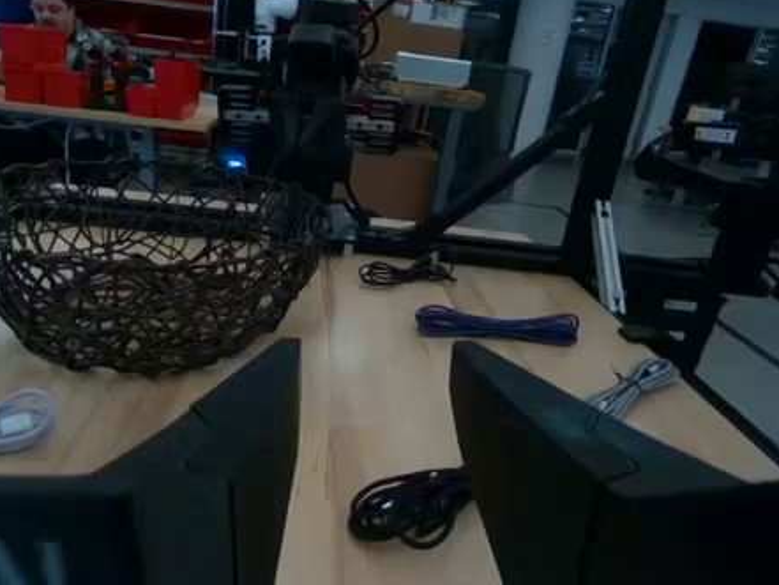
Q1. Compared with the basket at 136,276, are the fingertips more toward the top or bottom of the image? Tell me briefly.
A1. The fingertips are closer to the bottom edge than the basket at 136,276.

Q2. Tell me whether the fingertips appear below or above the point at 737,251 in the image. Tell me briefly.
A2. The fingertips appear below the point at 737,251 in the image.

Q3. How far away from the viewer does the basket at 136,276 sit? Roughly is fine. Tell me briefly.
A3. It's about 357 mm away.

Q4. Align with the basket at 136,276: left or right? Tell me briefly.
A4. For the basket at 136,276, it's left.

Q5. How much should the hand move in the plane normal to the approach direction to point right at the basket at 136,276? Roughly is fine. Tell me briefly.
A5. You'd move 135 mm left and 69 mm down.

